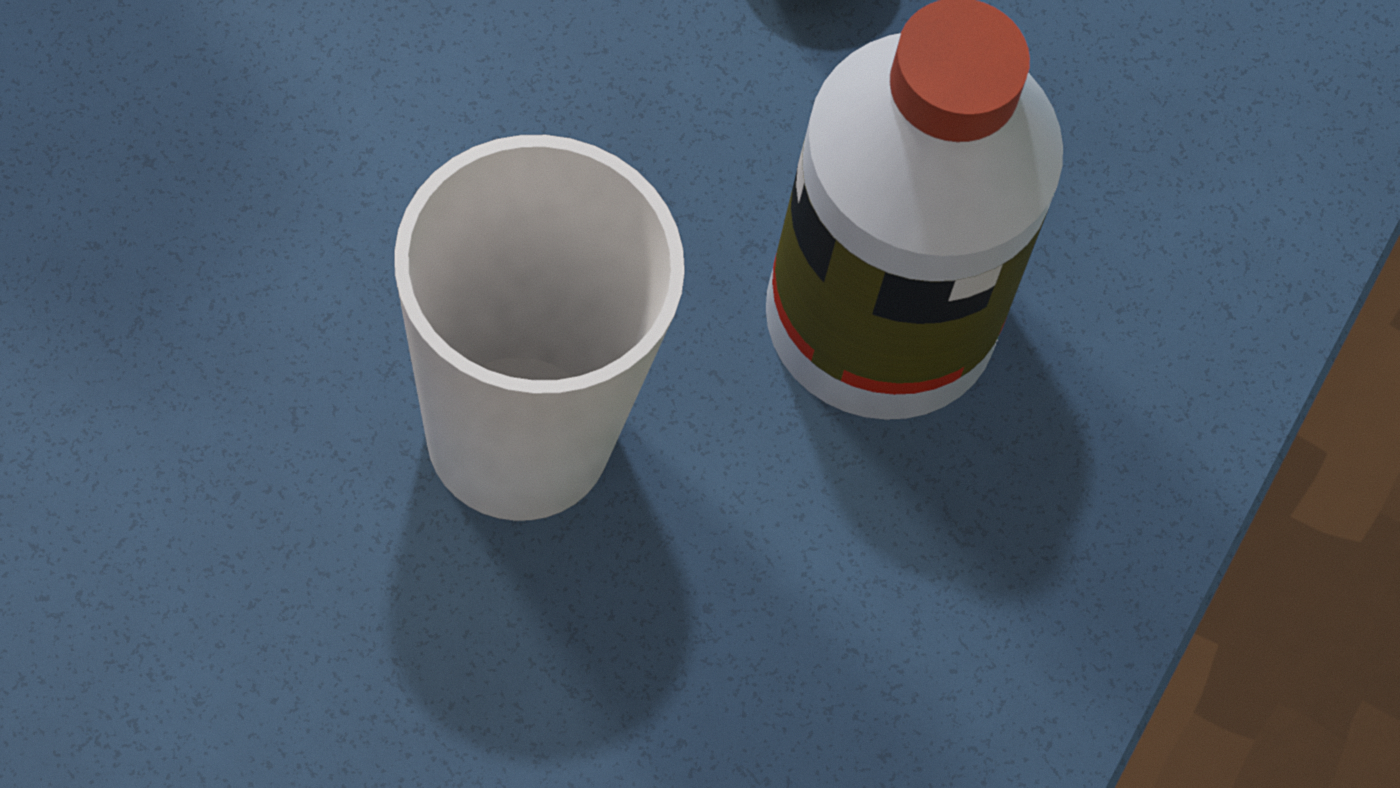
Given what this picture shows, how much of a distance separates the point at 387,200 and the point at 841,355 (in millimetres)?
128

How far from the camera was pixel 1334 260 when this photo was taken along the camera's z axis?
0.95 meters

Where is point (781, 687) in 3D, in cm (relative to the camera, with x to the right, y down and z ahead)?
(2.0, 7.2, 88.8)

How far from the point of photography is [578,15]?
96.3 centimetres

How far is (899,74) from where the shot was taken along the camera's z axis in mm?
816

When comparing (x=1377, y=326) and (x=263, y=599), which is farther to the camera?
(x=1377, y=326)

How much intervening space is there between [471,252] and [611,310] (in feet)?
0.12

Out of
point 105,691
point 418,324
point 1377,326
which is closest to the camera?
point 418,324

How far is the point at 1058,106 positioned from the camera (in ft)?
3.17

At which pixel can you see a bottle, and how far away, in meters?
[913, 213], 0.835 meters

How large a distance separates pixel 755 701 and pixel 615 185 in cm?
13.5

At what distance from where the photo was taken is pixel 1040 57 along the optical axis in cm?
97.1

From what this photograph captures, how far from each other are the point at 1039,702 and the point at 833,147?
0.15m

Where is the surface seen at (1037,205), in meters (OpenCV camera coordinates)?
(0.078, -0.044, 0.845)

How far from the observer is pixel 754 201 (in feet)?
3.10

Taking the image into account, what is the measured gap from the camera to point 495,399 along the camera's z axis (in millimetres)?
818

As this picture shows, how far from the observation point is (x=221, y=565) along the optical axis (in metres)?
0.89

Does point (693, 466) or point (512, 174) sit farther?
point (693, 466)
